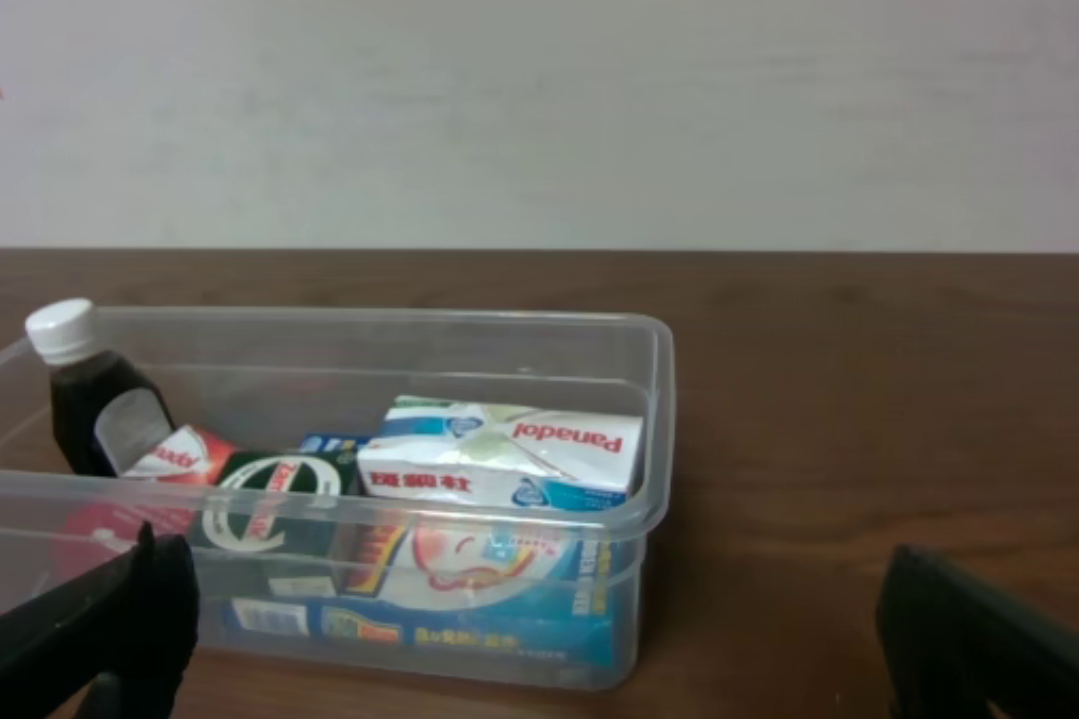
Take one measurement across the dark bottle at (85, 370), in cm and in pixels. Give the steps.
Real size ≈ 8.5 cm
Edges: (53, 306), (132, 464)
Apparent size = √((132 - 53)² + (464 - 306)²) = 177 px
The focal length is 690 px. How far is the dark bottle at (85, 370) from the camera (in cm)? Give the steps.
Depth = focal length × real size / apparent size = 690 × 8.5 / 177 = 33.1 cm
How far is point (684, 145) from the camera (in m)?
0.557
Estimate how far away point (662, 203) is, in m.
0.584
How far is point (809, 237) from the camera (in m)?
0.573
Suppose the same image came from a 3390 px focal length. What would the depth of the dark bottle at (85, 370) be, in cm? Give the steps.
Depth = focal length × real size / apparent size = 3390 × 8.5 / 177 = 162.8 cm
